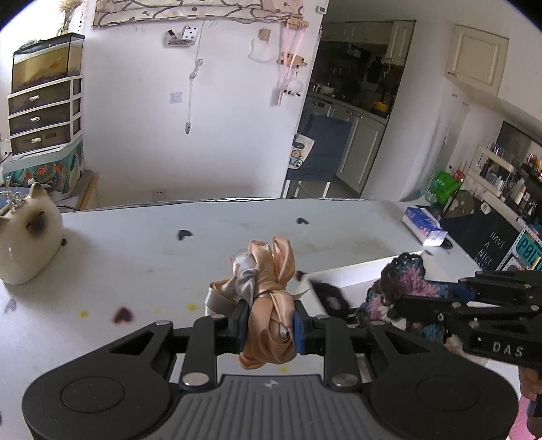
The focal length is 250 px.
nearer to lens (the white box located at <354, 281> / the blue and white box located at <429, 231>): The white box
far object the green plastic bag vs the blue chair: The green plastic bag
